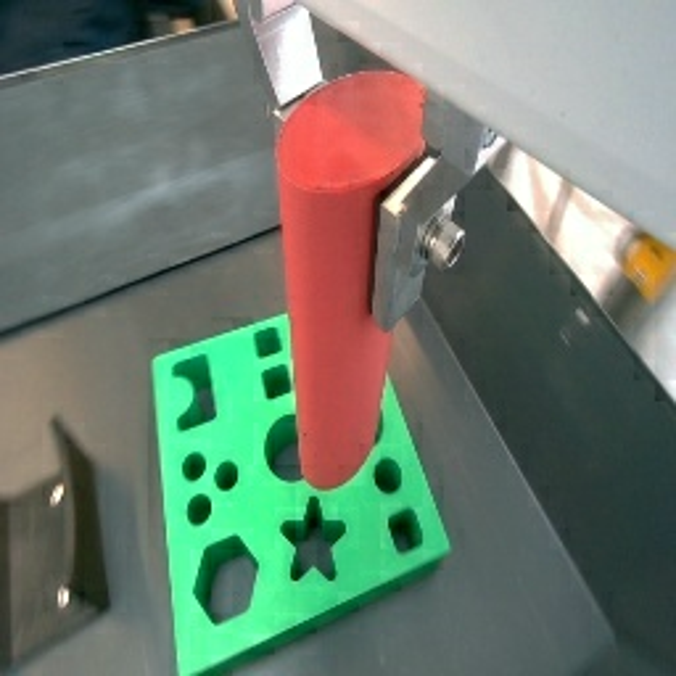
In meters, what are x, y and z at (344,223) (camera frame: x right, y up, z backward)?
(0.004, 0.025, -0.117)

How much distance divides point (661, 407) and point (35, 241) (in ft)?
2.14

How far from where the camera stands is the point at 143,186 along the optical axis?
52.6cm

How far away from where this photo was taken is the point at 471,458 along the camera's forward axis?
443 millimetres

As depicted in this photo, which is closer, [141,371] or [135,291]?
[141,371]

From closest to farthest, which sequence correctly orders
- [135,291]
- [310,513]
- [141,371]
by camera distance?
1. [310,513]
2. [141,371]
3. [135,291]

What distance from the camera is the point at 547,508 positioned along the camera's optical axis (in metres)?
0.41

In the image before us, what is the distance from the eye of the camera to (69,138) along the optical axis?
50.0 centimetres

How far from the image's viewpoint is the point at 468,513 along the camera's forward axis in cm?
41.6

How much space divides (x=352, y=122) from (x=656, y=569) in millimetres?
383

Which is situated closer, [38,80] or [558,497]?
[558,497]

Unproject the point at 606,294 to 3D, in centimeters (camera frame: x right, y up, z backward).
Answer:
(26.5, 3.2, -39.2)

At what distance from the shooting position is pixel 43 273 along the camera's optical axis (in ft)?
1.64

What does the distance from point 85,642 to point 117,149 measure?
0.41 metres

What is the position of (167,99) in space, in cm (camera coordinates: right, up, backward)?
(-21.0, 23.2, -52.8)

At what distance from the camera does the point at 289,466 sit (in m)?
0.43

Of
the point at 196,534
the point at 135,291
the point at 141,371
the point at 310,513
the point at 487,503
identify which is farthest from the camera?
the point at 135,291

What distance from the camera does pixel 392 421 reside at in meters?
0.40

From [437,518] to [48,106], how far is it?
560 millimetres

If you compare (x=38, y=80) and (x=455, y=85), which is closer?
(x=455, y=85)

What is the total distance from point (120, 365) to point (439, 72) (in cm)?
48.9

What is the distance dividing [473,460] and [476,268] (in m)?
0.16

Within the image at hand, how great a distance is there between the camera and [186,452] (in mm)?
385
